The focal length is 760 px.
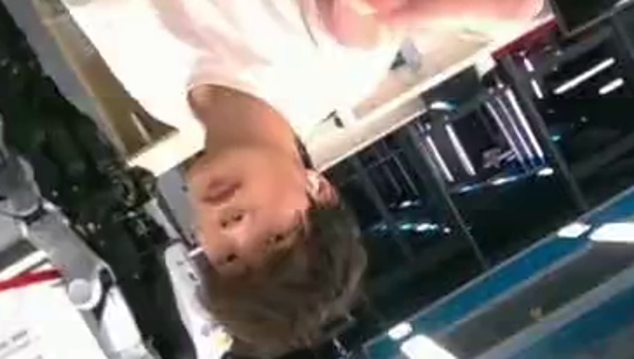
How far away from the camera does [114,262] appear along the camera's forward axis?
1.98 meters

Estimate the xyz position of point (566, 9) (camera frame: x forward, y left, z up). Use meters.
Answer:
(3.019, -0.964, 0.648)

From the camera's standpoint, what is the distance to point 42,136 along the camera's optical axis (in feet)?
6.79

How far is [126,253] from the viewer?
202.6cm

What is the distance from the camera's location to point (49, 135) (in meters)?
2.09

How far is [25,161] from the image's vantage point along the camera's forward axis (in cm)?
203.1

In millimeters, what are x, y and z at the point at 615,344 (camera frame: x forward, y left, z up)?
(4172, -1679, -929)

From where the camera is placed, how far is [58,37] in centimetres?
268.5

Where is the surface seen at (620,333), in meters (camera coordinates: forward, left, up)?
(4.196, -1.715, -0.874)

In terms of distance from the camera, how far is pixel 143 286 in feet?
6.56

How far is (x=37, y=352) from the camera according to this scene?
7.00m

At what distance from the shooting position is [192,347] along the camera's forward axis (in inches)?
79.13
